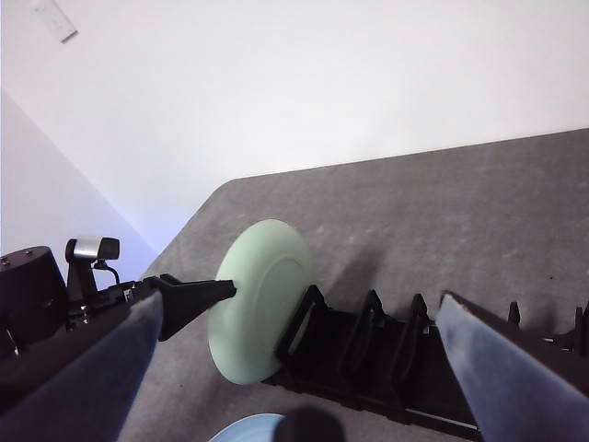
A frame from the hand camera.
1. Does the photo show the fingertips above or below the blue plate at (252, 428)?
In the photo, the fingertips are above the blue plate at (252, 428).
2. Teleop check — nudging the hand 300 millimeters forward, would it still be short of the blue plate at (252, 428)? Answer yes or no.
No
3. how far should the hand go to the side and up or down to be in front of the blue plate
Needs 57 millimeters left and 332 millimeters down to point at the blue plate.
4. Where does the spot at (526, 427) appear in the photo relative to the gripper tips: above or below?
The spot at (526, 427) appears below the gripper tips in the photo.
